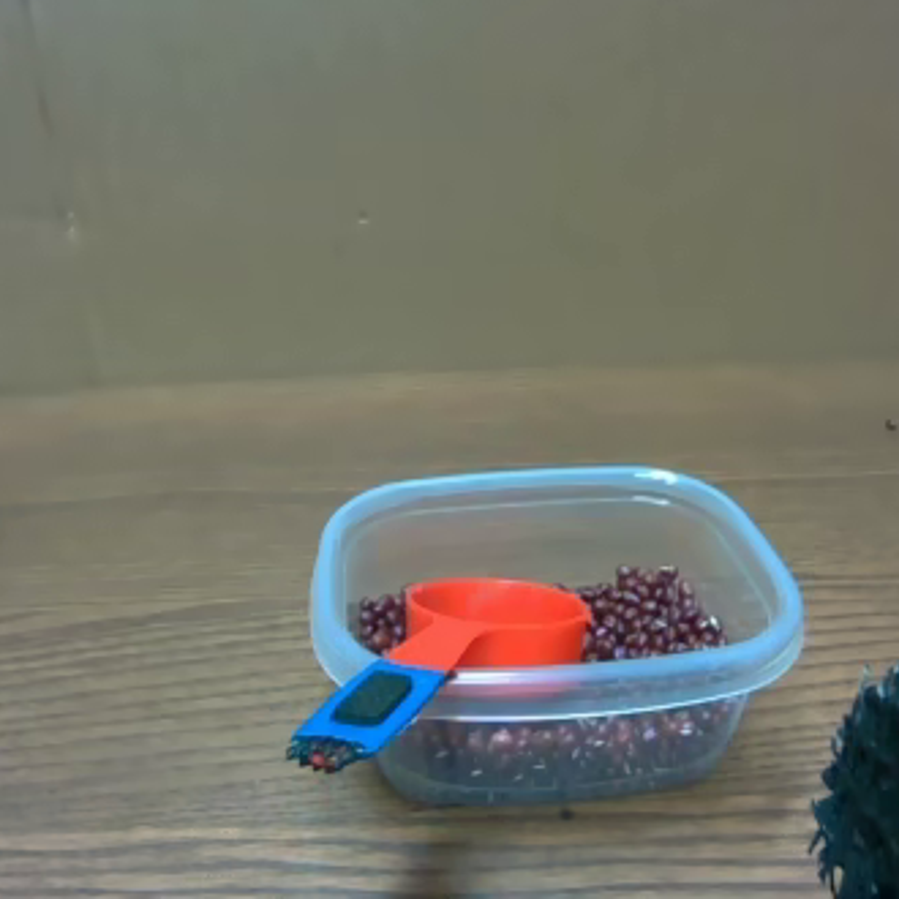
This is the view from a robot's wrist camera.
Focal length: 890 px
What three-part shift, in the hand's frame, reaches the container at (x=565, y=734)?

It's 4.6 cm to the right, 13.9 cm down and 13.9 cm forward.

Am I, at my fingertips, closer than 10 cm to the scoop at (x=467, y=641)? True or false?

False

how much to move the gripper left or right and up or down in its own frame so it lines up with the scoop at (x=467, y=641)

To center the scoop at (x=467, y=641) on the tool axis, the gripper moves 1.5 cm to the right and 10.7 cm down.

